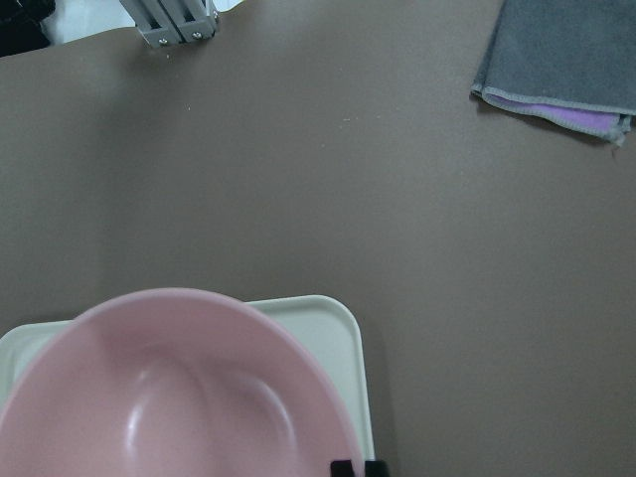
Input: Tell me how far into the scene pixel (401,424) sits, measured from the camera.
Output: It's 32.9 centimetres away.
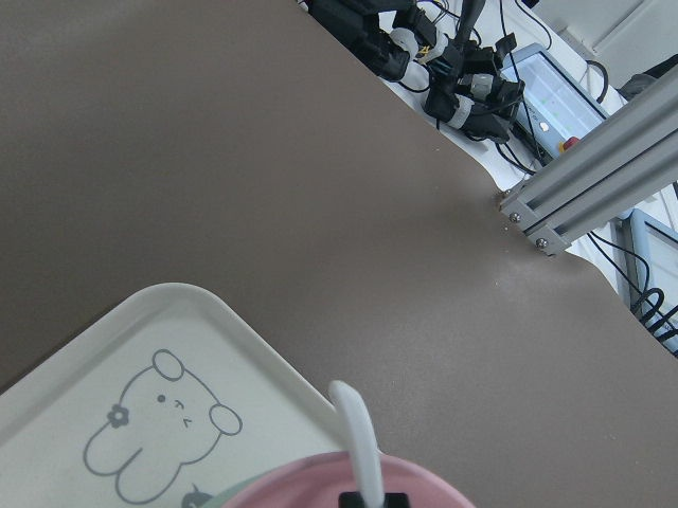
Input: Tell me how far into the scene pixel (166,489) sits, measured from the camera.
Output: It's 24.2 centimetres away.
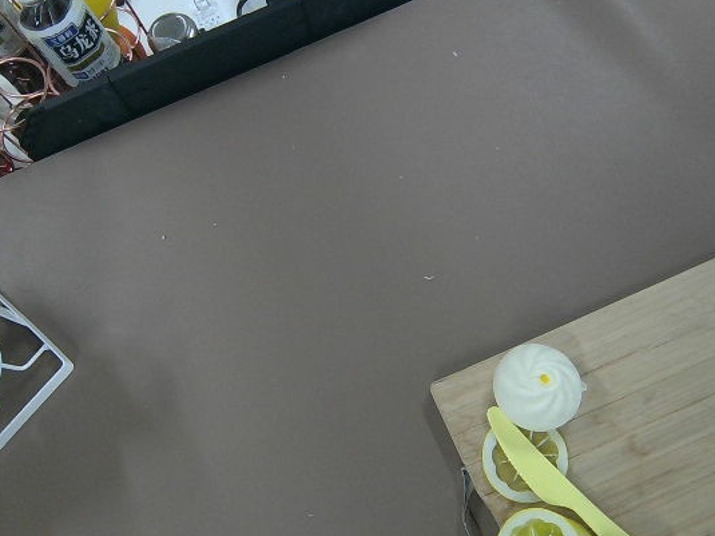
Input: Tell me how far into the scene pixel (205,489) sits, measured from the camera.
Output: It's 46.6 centimetres away.
